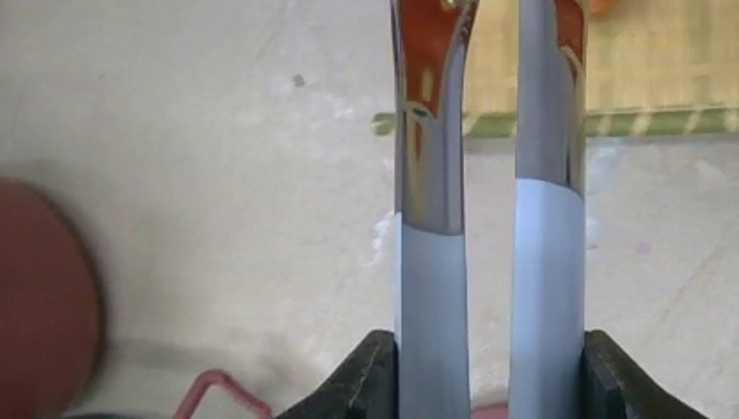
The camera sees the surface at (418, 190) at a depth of 12.9 cm.
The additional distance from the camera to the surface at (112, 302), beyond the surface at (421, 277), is 27.9 cm.
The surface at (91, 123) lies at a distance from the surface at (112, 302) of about 8.8 cm.
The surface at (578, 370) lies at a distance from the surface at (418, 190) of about 4.0 cm.
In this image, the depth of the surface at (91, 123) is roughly 39.6 cm.
